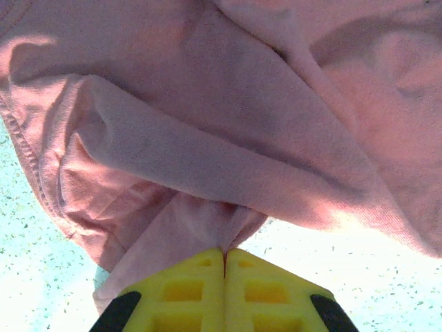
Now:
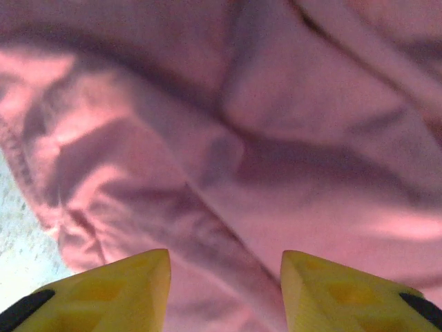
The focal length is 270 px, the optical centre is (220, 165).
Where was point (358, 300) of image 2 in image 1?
on the gripper
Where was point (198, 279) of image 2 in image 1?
hidden
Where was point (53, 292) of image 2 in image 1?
on the gripper
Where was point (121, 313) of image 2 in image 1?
on the gripper
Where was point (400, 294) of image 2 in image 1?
on the gripper
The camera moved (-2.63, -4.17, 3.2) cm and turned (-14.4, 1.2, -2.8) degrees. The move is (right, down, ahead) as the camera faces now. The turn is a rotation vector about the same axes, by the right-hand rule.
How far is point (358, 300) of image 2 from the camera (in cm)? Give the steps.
Match in image 1: it moves with the camera, so can't triangulate
Depth: about 6.9 cm
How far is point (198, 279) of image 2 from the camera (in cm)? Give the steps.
Match in image 1: hidden, so can't triangulate
Depth: about 20.0 cm
